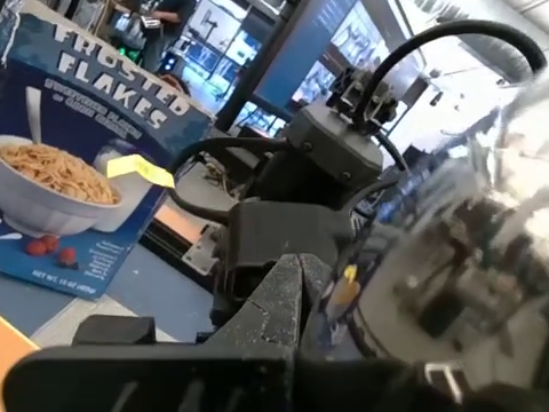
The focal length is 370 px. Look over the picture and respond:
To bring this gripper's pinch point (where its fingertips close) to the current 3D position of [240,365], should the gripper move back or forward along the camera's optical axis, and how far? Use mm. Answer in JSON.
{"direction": "back", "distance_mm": 75}

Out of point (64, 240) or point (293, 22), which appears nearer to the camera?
point (64, 240)

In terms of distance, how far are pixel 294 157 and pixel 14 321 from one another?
1.100 feet

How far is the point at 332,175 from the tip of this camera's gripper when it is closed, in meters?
0.13

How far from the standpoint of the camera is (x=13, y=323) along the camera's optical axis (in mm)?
357

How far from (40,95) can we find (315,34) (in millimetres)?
655

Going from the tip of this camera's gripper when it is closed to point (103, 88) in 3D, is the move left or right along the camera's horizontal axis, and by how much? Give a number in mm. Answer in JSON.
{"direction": "left", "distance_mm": 173}

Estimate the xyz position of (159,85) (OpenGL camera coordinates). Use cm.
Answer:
(-11.5, 12.0, -36.6)

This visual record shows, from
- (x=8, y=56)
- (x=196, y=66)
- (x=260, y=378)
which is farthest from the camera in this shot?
(x=196, y=66)

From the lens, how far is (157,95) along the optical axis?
0.37m

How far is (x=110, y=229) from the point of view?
409 mm

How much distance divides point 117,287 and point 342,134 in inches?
15.40

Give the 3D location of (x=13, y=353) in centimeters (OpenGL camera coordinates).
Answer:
(-19.5, -11.0, -26.7)

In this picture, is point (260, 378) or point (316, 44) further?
point (316, 44)

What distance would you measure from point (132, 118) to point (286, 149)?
0.21 metres

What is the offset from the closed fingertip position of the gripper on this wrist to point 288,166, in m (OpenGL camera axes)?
(0.002, 0.045, -0.128)

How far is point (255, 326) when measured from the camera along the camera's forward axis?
0.06m

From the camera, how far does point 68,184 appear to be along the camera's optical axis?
375 mm

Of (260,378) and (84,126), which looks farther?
(84,126)

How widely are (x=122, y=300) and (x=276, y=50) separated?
0.61 metres

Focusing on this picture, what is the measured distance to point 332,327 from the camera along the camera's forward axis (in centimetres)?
6.8

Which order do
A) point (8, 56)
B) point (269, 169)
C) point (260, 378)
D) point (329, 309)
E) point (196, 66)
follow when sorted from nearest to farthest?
point (260, 378)
point (329, 309)
point (269, 169)
point (8, 56)
point (196, 66)

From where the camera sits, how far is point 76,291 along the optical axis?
0.42 meters

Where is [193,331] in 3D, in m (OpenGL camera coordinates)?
(-0.112, -0.173, -0.507)

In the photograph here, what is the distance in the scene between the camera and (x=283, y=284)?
8.1 centimetres

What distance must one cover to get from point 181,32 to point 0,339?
421.6cm

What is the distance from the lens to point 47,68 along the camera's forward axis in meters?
0.33
